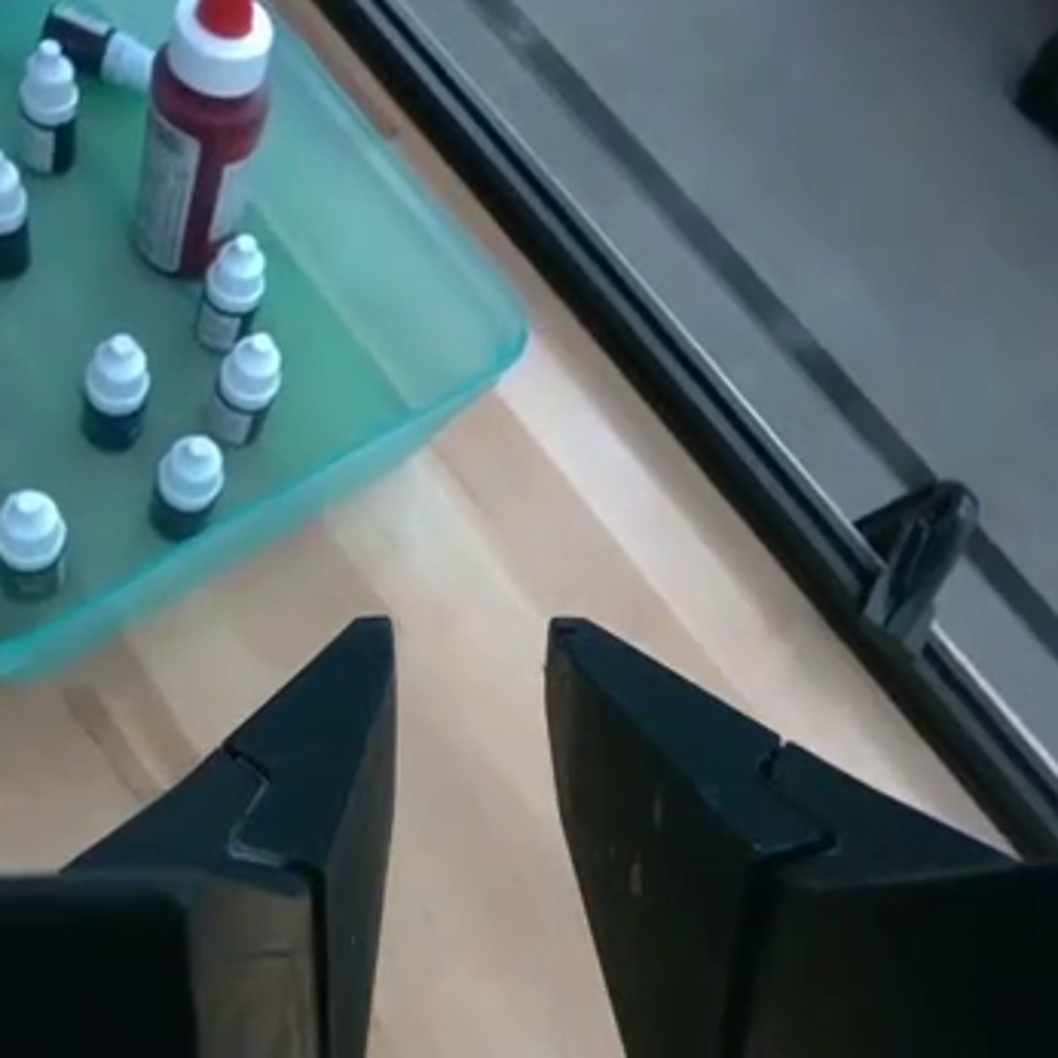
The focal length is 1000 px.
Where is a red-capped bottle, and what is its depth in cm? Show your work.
Location: (206, 84)
Edges: (150, 109), (263, 123)
Size in the image = sqrt((263 - 150)^2 + (123 - 109)^2) = 114 px
Physical size: about 3.2 cm
Distance = focal length * physical size / size in the image = 1000 * 3.2 / 114 = 28.1 cm
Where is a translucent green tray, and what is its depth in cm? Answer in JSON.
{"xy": [395, 322], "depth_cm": 34.7}
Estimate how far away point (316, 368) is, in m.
0.347
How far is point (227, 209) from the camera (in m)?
0.315
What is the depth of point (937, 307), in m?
1.851
